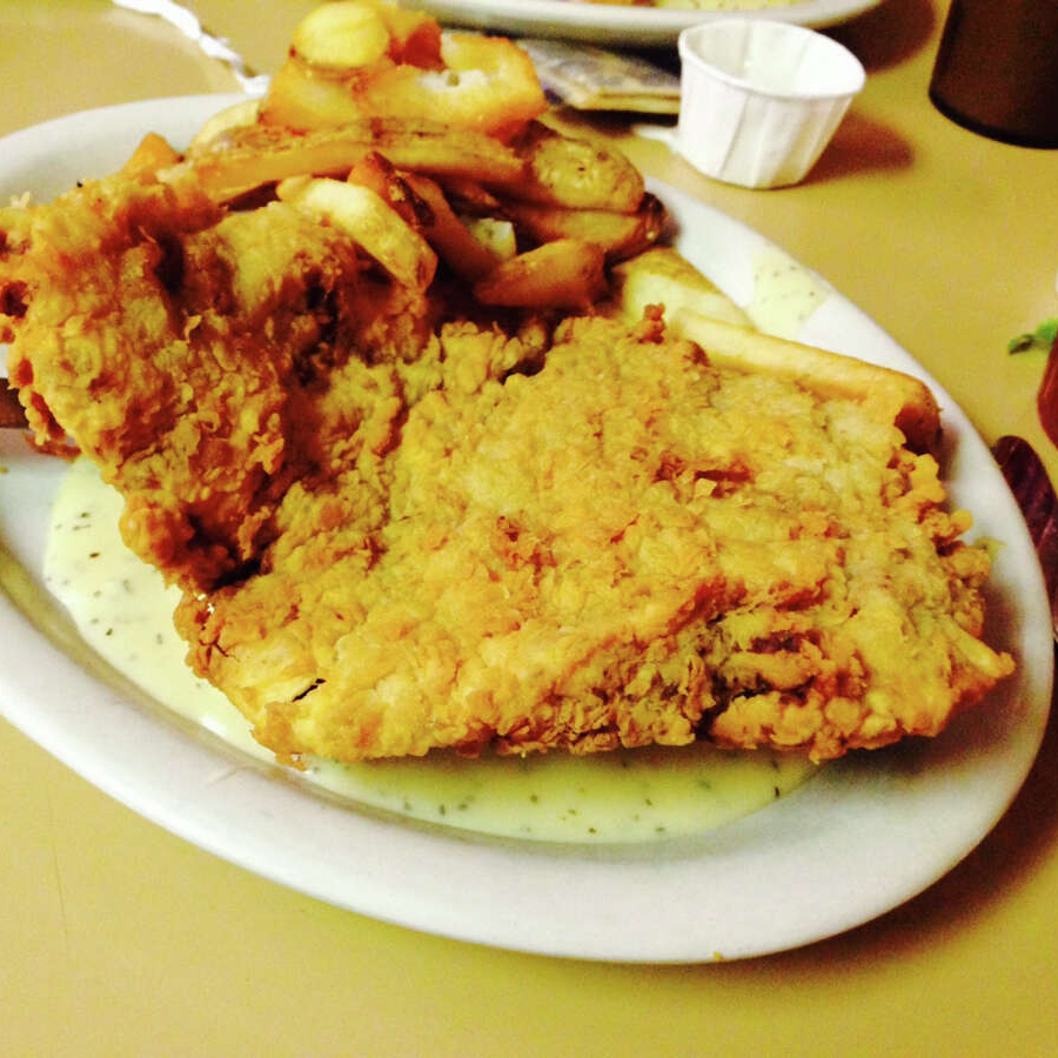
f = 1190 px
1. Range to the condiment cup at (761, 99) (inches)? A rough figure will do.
16 inches.
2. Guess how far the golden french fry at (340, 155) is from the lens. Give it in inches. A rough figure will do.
11 inches.
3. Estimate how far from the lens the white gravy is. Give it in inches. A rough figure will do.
10 inches.
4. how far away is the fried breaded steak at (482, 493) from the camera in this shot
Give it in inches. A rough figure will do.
10 inches.
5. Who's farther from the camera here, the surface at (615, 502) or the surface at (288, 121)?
The surface at (288, 121).
